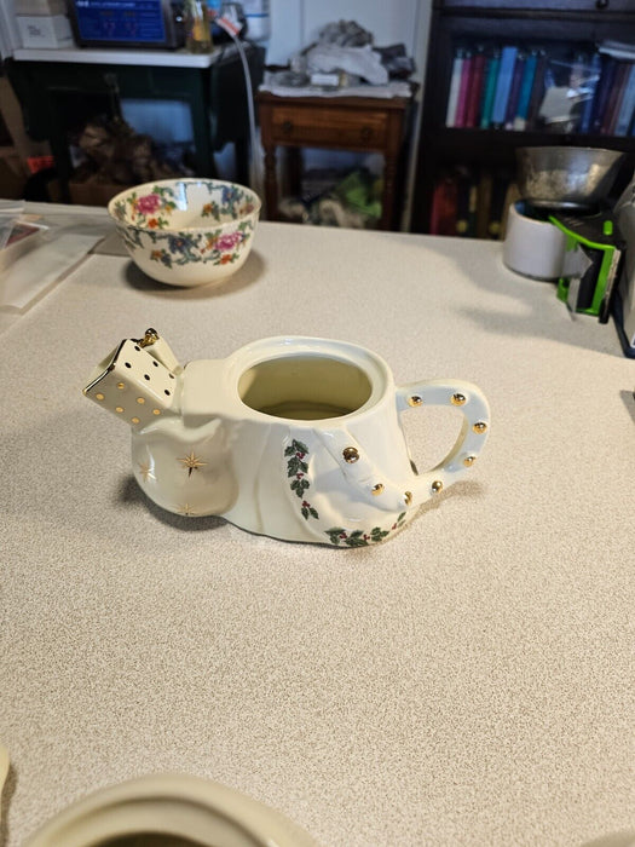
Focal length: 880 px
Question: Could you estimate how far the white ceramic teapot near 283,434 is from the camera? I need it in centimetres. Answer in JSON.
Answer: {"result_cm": 55.9}

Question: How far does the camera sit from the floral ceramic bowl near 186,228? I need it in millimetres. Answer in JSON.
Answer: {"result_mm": 811}

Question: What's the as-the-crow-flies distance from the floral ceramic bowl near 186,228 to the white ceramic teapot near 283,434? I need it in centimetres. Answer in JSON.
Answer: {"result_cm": 32.8}

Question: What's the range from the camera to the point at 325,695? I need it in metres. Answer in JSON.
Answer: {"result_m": 0.541}

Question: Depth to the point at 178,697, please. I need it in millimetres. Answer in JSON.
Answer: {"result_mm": 540}

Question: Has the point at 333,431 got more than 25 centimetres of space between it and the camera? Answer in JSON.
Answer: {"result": true}

